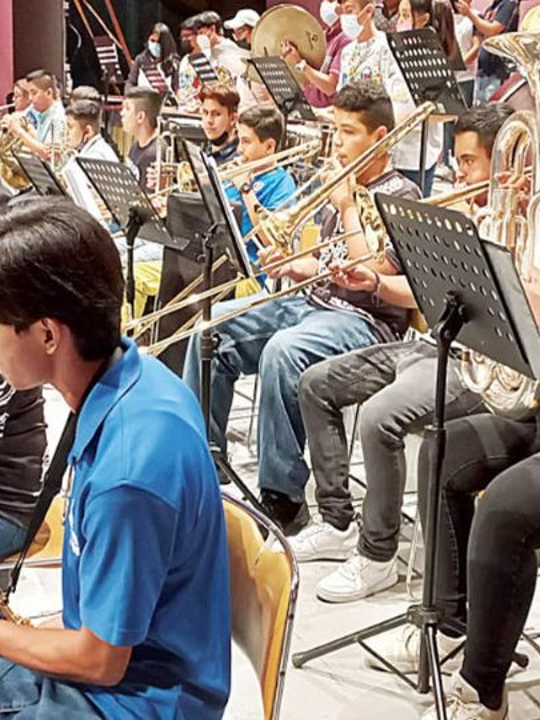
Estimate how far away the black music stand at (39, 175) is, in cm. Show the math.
Edge pixels: (12, 152), (67, 195)
Physical size ≈ 29.7 cm
Size in the image = sqrt((67 - 12)^2 + (195 - 152)^2) = 70 px
Focal length ≈ 1170 px
Depth = focal length * physical size / size in the image = 1170 * 29.7 / 70 = 496.4 cm
